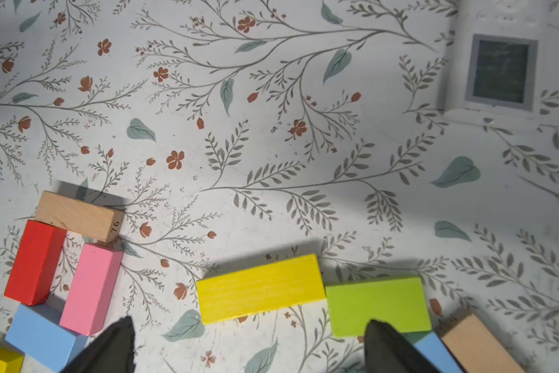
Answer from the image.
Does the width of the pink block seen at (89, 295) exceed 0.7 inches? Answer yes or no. Yes.
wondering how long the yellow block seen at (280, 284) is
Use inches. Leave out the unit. 3.5
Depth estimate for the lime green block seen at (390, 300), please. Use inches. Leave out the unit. 7.2
